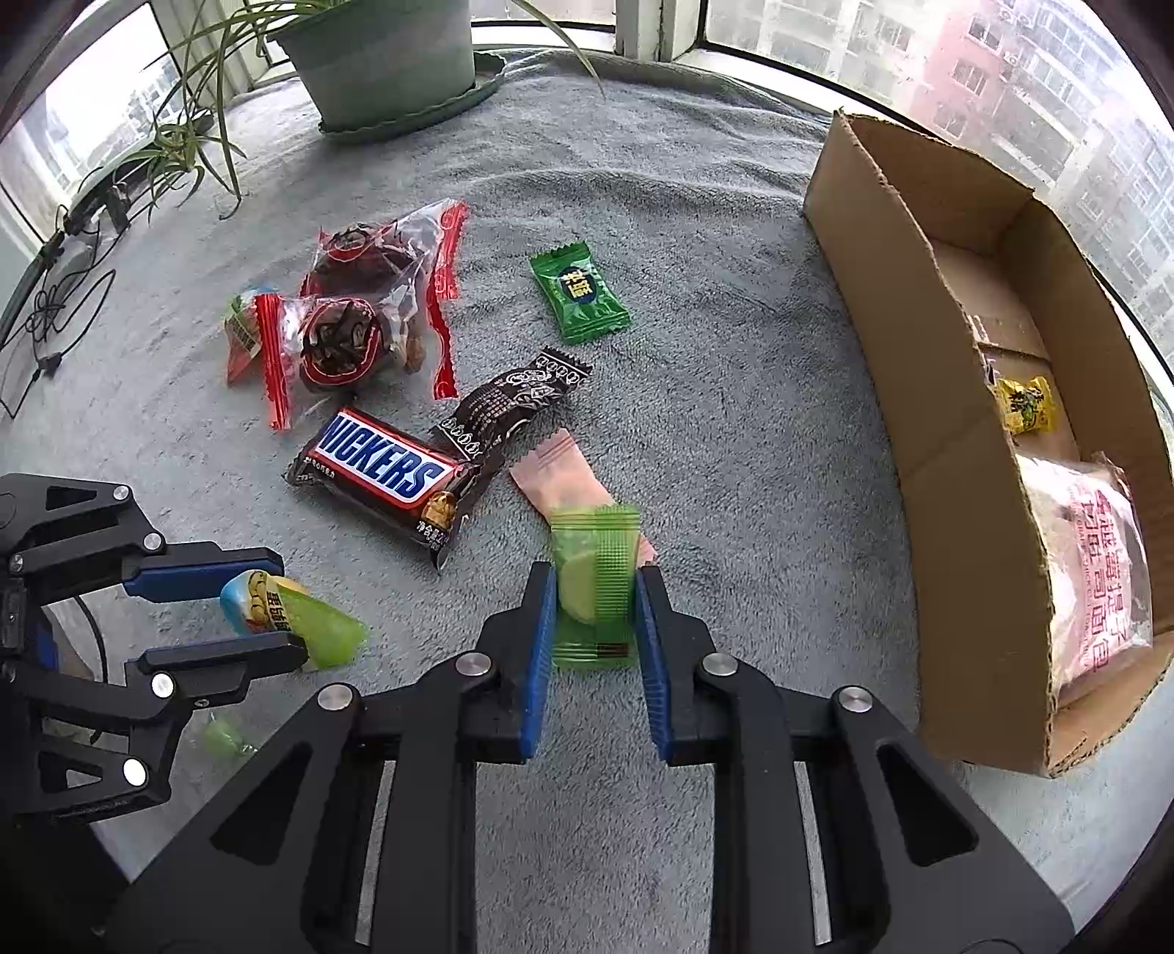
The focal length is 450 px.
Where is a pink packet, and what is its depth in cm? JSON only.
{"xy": [560, 472], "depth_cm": 13.8}
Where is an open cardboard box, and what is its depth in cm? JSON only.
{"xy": [947, 351], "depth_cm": 9.7}
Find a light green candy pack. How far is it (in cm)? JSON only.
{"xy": [594, 580], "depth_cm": 12.0}
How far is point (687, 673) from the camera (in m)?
0.078
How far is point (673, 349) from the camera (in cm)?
15.4
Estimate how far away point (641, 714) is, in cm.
11.5
